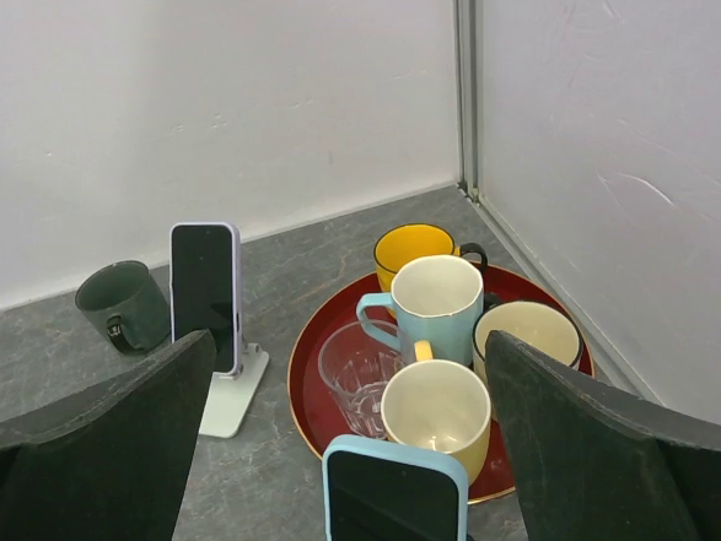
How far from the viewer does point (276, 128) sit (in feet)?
2.255

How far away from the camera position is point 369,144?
0.736 meters

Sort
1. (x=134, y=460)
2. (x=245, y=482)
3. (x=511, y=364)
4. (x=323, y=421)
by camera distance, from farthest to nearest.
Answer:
1. (x=323, y=421)
2. (x=245, y=482)
3. (x=511, y=364)
4. (x=134, y=460)

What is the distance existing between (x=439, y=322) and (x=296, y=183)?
1.358ft

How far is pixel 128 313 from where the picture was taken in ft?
1.792

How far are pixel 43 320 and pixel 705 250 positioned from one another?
794mm

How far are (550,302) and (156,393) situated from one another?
0.484 meters

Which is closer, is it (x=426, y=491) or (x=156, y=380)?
(x=156, y=380)

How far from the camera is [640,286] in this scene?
459 millimetres

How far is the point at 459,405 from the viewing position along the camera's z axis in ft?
1.258

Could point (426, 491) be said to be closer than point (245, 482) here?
Yes

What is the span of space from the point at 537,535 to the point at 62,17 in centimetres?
68.8

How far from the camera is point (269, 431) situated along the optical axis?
0.482 meters

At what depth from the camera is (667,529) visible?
2.55 inches

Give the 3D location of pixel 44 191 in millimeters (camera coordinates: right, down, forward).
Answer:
(-443, -110, 663)

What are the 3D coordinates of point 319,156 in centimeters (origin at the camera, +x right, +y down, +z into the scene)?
(-6.1, -17.3, 72.8)

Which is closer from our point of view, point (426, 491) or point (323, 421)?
point (426, 491)

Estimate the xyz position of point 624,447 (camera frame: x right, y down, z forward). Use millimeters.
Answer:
(41, 27, 74)

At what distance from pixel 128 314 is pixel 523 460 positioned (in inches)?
20.81

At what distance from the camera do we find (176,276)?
1.549 ft

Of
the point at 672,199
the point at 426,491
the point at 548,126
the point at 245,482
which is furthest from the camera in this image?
the point at 548,126

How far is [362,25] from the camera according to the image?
0.635 m

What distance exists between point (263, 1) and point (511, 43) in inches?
12.08
